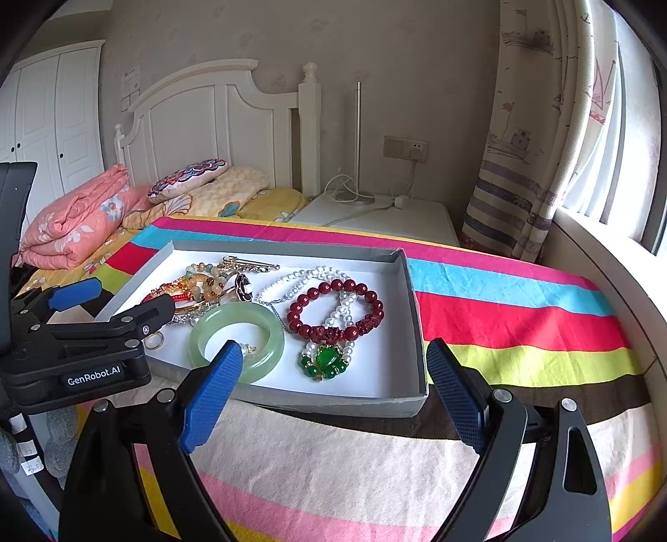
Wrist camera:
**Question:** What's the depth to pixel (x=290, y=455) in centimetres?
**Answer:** About 12.6 centimetres

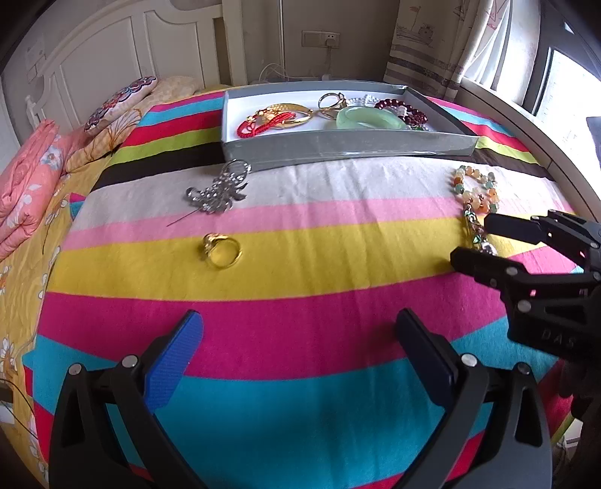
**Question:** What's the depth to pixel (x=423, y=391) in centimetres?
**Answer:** About 9.0 centimetres

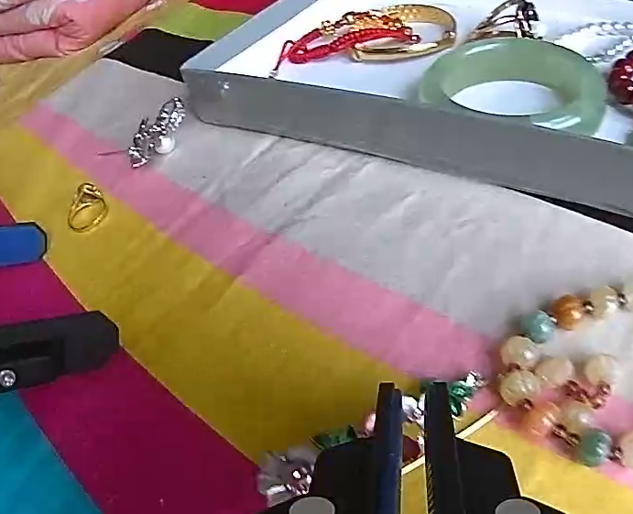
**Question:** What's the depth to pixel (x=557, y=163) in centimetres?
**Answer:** About 17.4 centimetres

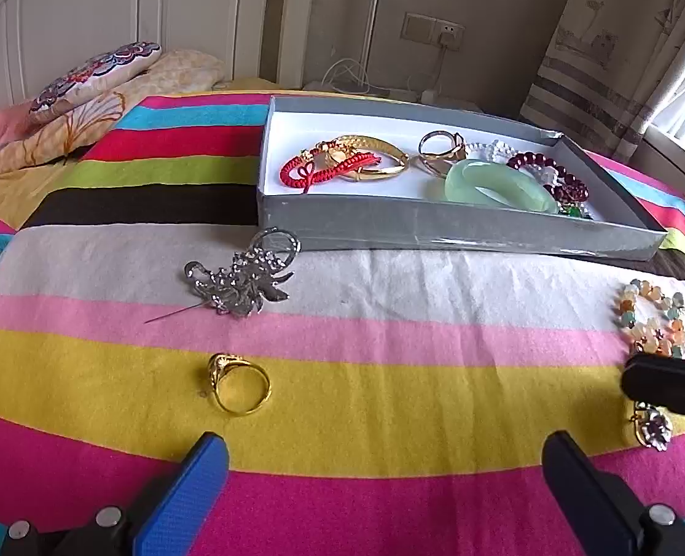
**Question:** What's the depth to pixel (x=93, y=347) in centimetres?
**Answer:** About 13.8 centimetres

